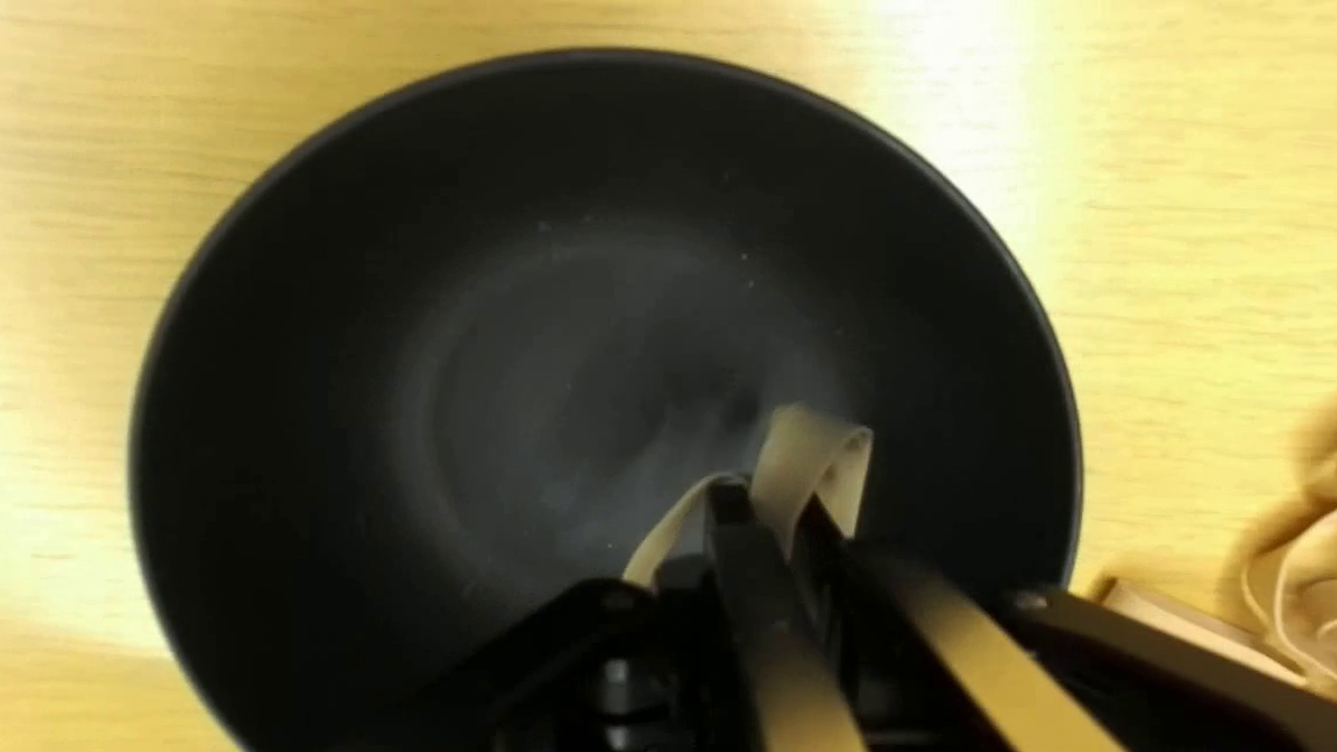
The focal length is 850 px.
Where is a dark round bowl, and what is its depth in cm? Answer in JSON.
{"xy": [599, 248], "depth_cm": 19.4}
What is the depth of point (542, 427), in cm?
21.2
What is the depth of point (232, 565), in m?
0.175
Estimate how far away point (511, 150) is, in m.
0.156
